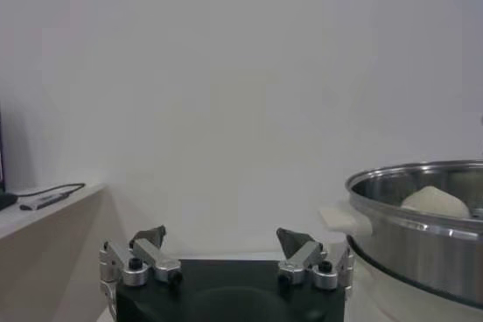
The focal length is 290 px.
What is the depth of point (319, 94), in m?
0.633
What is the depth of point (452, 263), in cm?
23.5
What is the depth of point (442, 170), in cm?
41.1
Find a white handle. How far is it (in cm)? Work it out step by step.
Location: (345, 220)
Opposite edges: (323, 218), (368, 218)
Size in the image = 368 - 323 = 45 px
True size ≈ 4.7 cm
Depth = focal length × true size / size in the image = 290 × 4.7 / 45 = 30.3 cm
